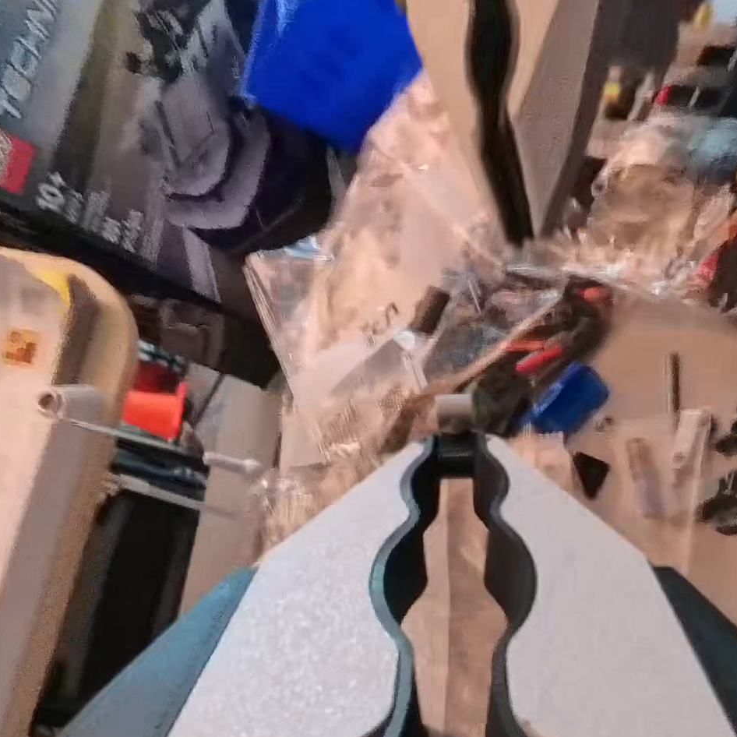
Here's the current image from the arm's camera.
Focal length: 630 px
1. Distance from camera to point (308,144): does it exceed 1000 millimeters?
No.
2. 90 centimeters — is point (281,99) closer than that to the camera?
Yes.
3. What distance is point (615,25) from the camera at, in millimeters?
Approximately 146 millimeters.
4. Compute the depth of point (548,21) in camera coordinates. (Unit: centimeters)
Approximately 14.5 centimeters.
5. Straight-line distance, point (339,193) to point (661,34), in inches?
Approximately 18.7 inches.
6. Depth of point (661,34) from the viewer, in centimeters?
Approximately 17.2 centimeters.
